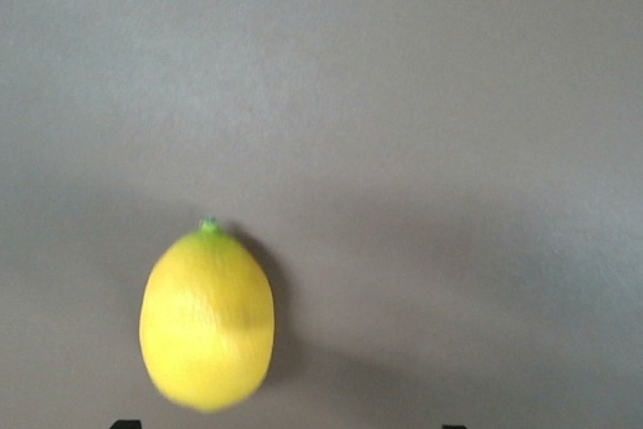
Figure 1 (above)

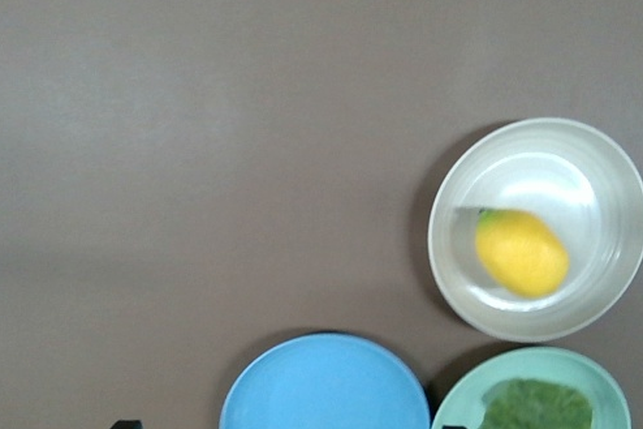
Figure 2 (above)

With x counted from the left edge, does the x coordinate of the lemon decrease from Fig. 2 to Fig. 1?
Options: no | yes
yes
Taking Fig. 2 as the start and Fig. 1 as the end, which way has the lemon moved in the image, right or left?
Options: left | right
left
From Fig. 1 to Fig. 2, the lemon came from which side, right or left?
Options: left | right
left
